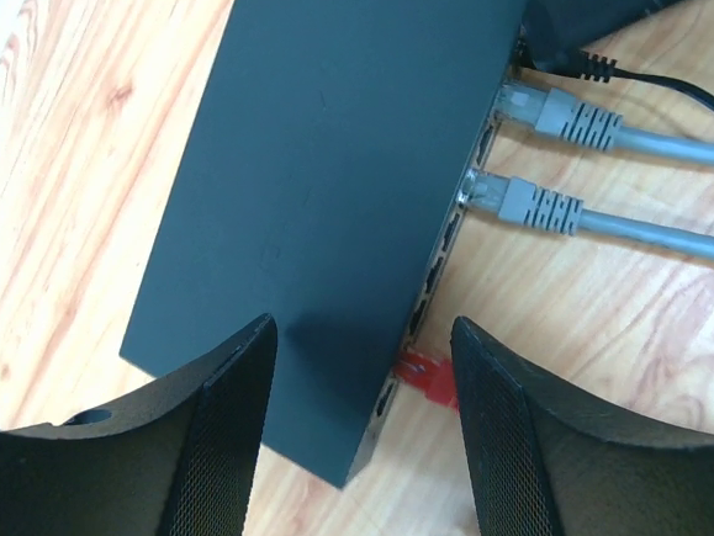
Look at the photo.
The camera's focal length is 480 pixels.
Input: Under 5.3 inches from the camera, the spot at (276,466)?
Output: No
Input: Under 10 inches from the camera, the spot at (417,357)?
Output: Yes
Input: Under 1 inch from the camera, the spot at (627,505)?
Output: No
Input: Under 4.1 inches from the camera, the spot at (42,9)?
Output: No
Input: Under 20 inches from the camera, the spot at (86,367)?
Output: Yes
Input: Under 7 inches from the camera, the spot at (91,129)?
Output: No
